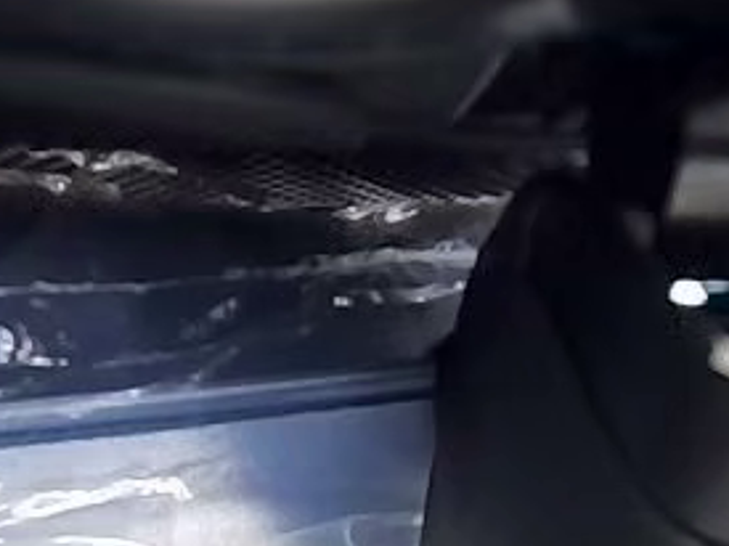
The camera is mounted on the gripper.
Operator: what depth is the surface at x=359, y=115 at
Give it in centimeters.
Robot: Maybe 4.7 cm.
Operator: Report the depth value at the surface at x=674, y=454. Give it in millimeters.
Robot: I'd say 42 mm.
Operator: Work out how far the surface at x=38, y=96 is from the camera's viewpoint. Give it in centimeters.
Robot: Around 4.6 cm.
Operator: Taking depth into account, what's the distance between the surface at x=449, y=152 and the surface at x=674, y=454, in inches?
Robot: Around 1.4 in, point to point.
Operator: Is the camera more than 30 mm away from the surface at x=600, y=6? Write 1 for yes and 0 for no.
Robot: 1
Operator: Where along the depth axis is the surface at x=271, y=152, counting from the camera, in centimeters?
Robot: Maybe 6.6 cm.
